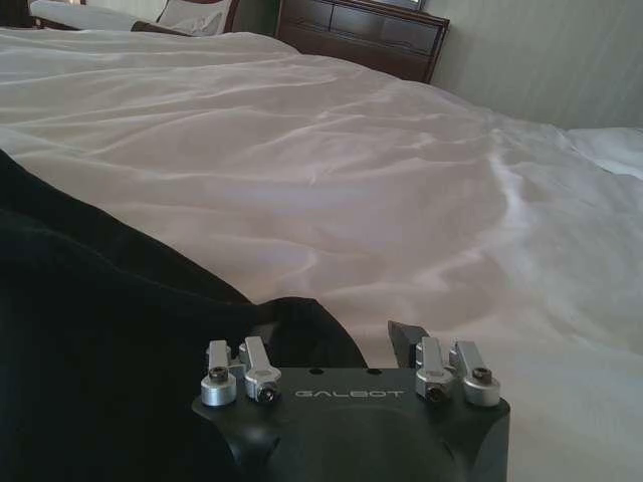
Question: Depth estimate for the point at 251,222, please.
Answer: 290 mm

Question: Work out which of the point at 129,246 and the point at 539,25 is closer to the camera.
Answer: The point at 129,246

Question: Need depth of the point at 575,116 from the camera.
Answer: 2791 mm

